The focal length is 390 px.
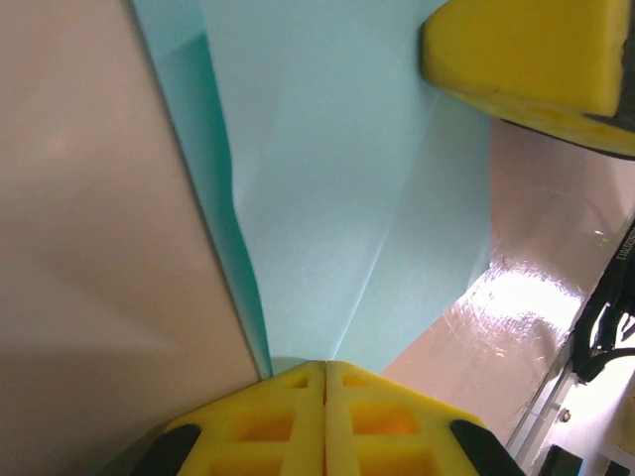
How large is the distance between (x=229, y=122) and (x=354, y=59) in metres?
0.032

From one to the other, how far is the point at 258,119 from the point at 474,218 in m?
0.090

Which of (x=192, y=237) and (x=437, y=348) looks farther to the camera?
(x=437, y=348)

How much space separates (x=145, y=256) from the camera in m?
0.060

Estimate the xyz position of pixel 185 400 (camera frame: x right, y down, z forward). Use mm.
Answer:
(-24, 30, 71)

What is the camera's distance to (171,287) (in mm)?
64

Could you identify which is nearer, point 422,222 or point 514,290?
point 422,222

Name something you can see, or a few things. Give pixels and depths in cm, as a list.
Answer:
- paper [337,179]: 8.4 cm

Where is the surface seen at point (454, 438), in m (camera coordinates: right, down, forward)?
(0.021, 0.031, 0.059)

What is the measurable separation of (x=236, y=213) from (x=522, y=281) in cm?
15.3

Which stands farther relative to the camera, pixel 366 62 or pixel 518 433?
pixel 518 433

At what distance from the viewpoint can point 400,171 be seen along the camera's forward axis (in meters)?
0.097

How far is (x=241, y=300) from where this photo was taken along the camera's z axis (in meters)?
0.075

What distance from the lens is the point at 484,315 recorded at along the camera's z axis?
0.512 feet

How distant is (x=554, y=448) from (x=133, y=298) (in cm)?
33.2

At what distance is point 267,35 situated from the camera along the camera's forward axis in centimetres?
6.6

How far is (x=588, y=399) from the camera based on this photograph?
35.6cm

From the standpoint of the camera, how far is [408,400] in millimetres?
71
